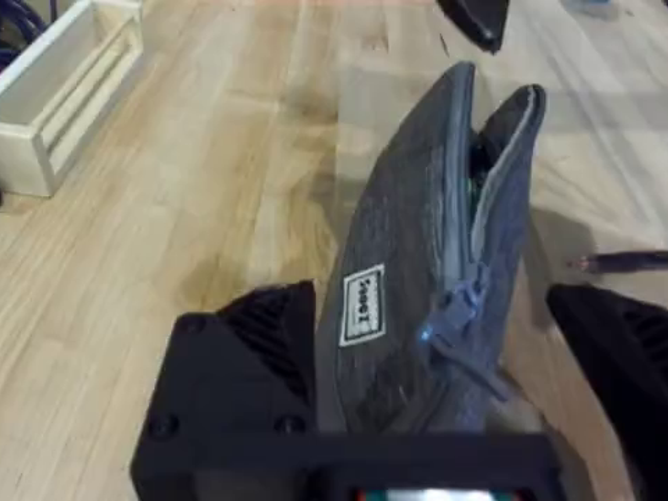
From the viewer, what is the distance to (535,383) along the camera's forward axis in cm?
25.7

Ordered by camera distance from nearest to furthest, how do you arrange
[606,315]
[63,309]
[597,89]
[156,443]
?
[156,443]
[606,315]
[63,309]
[597,89]

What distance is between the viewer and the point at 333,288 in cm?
24.3

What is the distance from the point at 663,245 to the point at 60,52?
0.427m

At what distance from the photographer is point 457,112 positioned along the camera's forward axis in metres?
0.203

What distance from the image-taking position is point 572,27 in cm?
60.5

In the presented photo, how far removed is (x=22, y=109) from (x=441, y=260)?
272 mm

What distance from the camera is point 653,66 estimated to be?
1.845 feet

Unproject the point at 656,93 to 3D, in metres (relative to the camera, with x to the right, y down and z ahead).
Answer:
(0.318, -0.155, 0.513)

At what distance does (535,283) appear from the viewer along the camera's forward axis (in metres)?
0.305

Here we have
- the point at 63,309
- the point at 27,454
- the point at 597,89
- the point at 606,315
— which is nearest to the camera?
the point at 606,315

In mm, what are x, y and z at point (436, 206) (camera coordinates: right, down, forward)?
(41, -18, 207)

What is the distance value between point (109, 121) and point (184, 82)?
74 mm

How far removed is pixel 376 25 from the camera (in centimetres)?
52.3

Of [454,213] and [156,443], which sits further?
[454,213]

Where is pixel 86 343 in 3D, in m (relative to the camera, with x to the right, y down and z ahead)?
(-0.114, 0.043, 0.231)

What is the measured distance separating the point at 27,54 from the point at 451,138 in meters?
0.274

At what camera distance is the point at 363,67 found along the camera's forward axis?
0.458 m

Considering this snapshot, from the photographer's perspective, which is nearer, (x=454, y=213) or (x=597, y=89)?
(x=454, y=213)

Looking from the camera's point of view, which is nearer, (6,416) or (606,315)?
(606,315)

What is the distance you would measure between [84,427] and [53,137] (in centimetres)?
18.6

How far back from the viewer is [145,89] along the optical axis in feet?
1.246

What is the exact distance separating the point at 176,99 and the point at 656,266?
34.9cm
